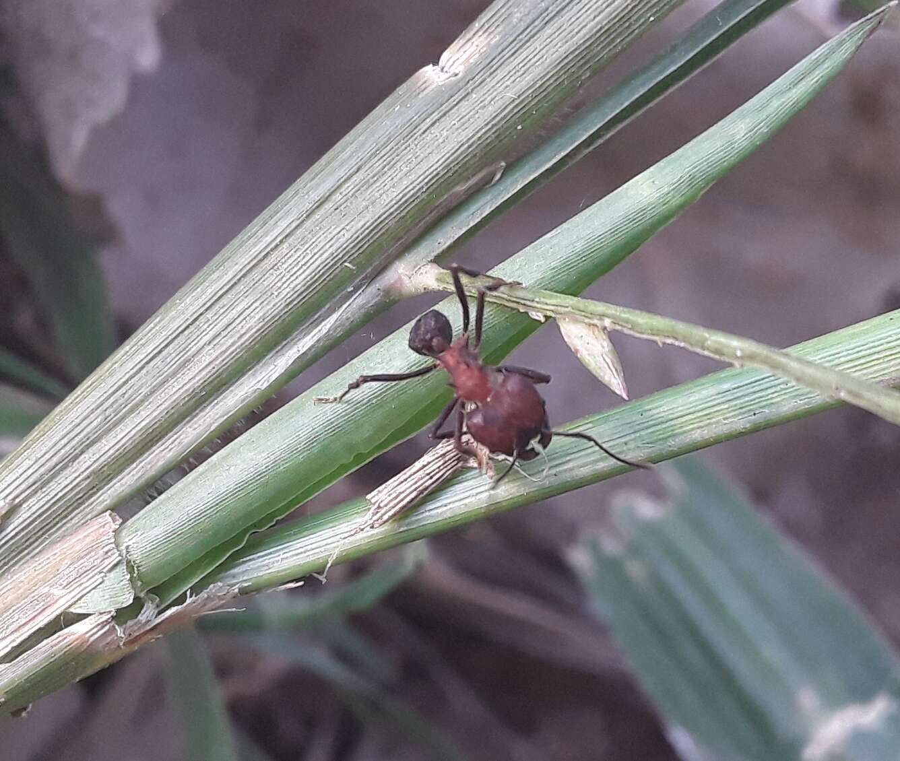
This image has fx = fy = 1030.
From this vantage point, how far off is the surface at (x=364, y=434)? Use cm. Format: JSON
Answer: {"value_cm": 4.9}
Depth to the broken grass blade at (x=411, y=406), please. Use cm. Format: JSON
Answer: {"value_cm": 5.0}
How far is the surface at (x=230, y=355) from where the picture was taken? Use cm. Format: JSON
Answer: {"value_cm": 4.9}
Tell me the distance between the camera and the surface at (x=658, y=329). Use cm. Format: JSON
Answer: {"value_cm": 4.2}
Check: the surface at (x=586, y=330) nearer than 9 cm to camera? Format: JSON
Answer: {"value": true}
